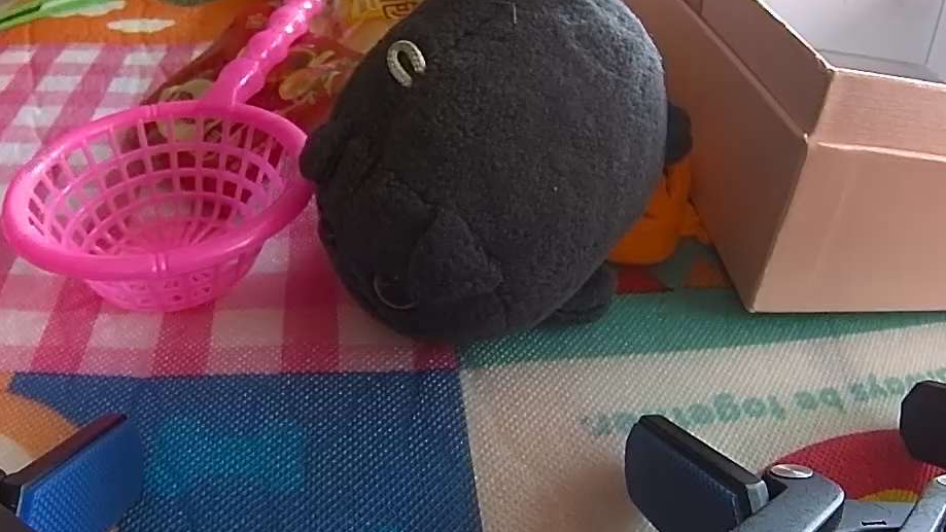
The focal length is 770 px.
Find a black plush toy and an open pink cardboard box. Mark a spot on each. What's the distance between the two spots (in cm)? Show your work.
Black plush toy: pixel (492, 171), depth ≈ 14.4 cm
Open pink cardboard box: pixel (924, 140), depth ≈ 14.7 cm
Difference across the image ≈ 10.7 cm
Depth difference = 14.7 − 14.4 = 0.3 cm
Straight-line distance = √(difference across the image² + depth difference²) = √(10.7² + 0.3²) = 10.7 cm
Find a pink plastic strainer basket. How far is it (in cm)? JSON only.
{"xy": [163, 207], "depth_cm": 22.0}
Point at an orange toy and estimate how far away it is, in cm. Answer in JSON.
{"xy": [662, 233], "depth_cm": 19.8}
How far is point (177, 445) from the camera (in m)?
0.155
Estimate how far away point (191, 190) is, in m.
0.220
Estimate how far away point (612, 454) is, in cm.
15.2
